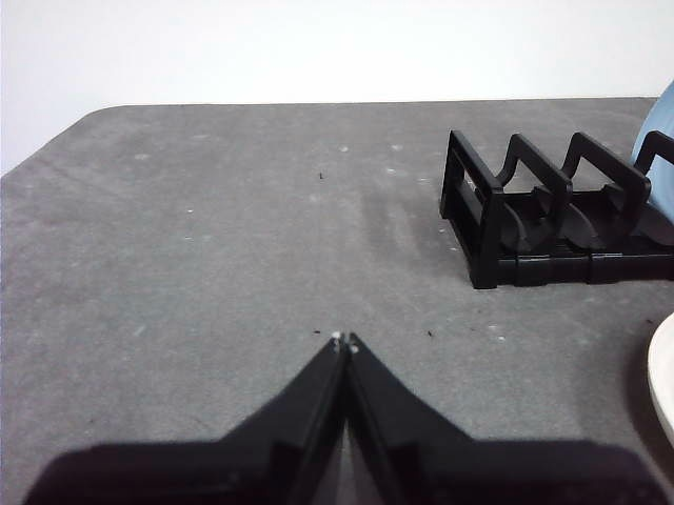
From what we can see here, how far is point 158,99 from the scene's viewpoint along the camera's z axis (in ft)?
2.417

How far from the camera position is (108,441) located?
0.792ft

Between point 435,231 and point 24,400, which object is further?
point 435,231

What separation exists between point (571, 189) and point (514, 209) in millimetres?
81

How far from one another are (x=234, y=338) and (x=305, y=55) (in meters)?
0.540

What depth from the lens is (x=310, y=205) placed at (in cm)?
45.4

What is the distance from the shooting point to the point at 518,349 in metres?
0.295

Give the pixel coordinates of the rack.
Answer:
[547, 216]

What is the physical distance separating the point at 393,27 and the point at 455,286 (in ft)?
1.631

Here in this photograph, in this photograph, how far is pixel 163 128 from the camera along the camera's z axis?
2.114 ft

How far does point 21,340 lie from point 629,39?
83.9 cm

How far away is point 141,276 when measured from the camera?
1.178ft

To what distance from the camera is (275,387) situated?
27.0 centimetres

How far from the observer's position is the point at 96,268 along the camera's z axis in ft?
1.205

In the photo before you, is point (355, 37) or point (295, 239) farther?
point (355, 37)

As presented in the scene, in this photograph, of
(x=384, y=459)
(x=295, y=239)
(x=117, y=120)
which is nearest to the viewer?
(x=384, y=459)

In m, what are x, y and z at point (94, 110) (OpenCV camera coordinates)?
(-0.384, -0.218, 0.736)

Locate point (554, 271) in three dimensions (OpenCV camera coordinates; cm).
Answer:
(15.1, 1.4, 34.6)

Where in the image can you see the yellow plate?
[663,388]
